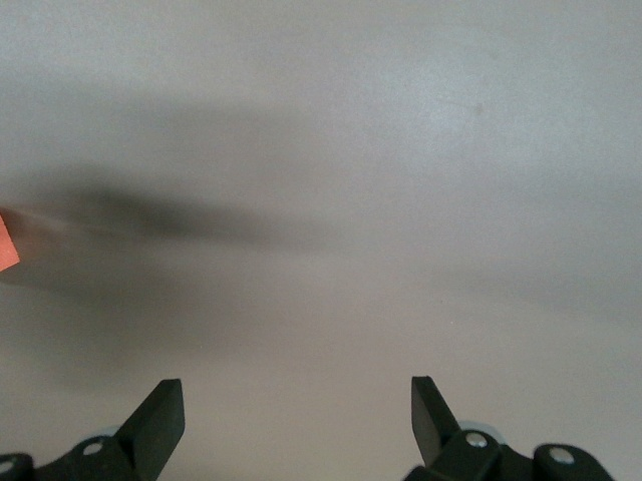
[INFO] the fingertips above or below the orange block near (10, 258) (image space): below
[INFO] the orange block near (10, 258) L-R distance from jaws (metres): left 0.30
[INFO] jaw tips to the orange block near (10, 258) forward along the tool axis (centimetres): 22
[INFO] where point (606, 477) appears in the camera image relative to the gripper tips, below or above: below
